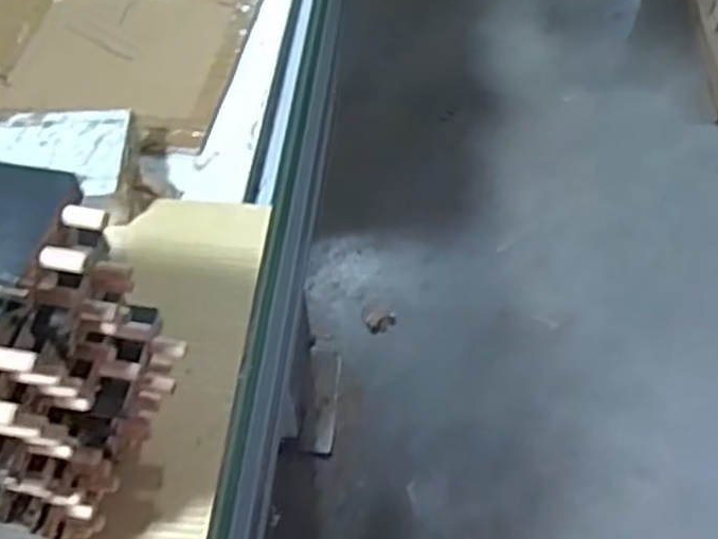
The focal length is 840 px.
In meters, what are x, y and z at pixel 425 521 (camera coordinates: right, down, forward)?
(0.103, 0.383, 1.340)

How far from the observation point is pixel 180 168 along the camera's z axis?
2.113ft

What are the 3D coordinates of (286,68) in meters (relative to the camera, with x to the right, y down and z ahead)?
(-0.063, -0.177, 0.719)

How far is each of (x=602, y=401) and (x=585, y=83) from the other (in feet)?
2.514

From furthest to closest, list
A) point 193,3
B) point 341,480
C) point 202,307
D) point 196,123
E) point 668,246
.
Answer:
point 668,246 → point 341,480 → point 193,3 → point 196,123 → point 202,307

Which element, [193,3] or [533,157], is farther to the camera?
[533,157]

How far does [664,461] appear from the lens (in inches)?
53.51

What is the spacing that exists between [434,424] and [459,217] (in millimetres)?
418

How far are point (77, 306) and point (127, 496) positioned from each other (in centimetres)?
18.3

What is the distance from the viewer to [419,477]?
1374 mm

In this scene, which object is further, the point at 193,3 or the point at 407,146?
the point at 407,146

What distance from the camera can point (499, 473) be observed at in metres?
1.367

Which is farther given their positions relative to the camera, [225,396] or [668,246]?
[668,246]

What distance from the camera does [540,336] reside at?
4.761ft

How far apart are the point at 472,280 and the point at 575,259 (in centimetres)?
19.3

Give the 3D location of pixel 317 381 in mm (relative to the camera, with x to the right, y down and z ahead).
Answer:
(-69, 184, 1438)

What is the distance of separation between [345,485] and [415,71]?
920 mm

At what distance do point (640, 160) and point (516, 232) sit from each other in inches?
13.28

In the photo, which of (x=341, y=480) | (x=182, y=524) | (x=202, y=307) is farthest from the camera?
(x=341, y=480)

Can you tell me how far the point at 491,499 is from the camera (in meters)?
1.350

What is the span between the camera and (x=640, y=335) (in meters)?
1.441

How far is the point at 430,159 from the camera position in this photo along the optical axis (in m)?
1.711

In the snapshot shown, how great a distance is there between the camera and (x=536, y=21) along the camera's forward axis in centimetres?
193.5
